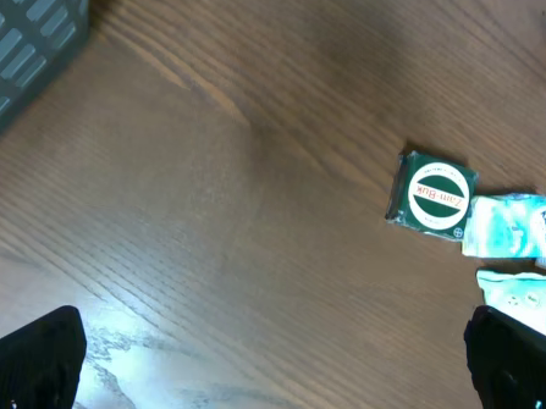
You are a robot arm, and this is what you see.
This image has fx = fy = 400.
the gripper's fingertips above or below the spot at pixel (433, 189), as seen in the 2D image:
below
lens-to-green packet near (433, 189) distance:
33.0 cm
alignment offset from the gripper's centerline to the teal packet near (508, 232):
right by 20.0 cm, down by 10.6 cm
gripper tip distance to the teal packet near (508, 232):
31.1 cm
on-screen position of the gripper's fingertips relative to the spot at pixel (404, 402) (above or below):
above
